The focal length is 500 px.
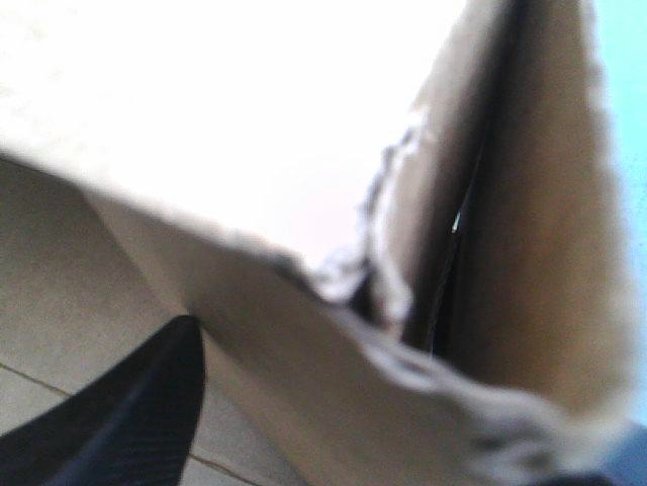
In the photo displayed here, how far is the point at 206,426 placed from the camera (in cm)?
21.4

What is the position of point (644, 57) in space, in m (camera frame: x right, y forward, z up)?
(0.201, 0.315, 0.101)

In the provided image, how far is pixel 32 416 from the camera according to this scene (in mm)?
222

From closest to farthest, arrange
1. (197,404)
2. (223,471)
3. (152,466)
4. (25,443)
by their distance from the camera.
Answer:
(25,443), (152,466), (197,404), (223,471)

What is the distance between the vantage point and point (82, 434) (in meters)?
0.071

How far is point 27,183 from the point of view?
0.290 m

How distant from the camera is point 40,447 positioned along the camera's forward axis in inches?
2.66

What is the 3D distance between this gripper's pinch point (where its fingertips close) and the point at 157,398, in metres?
0.044

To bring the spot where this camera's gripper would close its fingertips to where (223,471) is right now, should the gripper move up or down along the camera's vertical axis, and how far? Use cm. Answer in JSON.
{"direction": "down", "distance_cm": 7.0}

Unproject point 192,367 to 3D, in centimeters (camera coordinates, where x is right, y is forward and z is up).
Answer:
(-2.9, 11.1, -3.3)

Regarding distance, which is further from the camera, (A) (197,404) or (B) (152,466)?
(A) (197,404)

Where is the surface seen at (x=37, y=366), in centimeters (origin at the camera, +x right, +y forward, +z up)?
(-13.1, 23.3, -6.8)

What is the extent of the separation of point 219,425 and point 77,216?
0.142 m

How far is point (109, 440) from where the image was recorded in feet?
0.237

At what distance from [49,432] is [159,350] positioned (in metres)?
0.028

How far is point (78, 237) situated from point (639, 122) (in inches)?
12.53

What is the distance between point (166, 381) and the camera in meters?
0.096

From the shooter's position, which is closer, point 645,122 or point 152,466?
point 152,466

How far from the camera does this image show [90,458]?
0.217ft

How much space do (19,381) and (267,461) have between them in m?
0.121

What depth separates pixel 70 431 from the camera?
2.84 inches

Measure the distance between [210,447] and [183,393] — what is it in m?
0.121

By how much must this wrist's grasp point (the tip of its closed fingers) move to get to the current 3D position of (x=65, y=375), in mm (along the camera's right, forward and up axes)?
(-119, 107, -39)

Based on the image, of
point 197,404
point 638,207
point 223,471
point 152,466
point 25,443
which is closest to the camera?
point 25,443

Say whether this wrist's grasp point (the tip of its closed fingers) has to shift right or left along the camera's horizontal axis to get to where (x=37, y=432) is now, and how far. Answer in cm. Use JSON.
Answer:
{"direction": "left", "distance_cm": 4.2}

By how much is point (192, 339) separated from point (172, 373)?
0.040 feet
